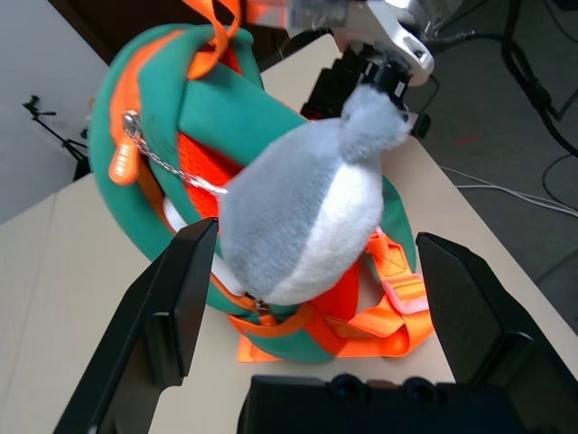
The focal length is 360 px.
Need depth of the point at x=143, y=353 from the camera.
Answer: 7.3 cm
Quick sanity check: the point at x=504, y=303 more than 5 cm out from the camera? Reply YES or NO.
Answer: YES
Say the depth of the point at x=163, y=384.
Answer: 8.5 cm
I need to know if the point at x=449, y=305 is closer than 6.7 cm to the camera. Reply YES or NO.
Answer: NO
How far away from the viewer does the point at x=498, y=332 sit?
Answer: 7.8 cm
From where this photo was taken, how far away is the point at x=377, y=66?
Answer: 24.4 cm
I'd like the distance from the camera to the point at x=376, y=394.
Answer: 6.1 cm
